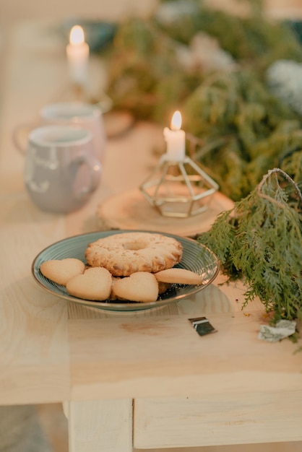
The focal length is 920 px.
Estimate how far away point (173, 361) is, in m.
0.889
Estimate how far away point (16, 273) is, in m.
1.020
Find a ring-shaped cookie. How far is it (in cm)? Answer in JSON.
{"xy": [134, 253], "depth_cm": 95.7}
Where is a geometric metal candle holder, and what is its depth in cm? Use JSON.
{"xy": [178, 188], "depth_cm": 121.0}
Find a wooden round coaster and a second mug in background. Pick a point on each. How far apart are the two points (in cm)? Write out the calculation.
Wooden round coaster: at (152, 219), depth ≈ 112.1 cm
Second mug in background: at (70, 118), depth ≈ 128.6 cm
Difference in the image plane ≈ 18.1 cm
Depth difference = 128.6 - 112.1 = 16.5 cm
Total distance = √(difference in the image plane² + depth difference²) = √(18.1² + 16.5²) = 24.5 cm
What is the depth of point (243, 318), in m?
0.945
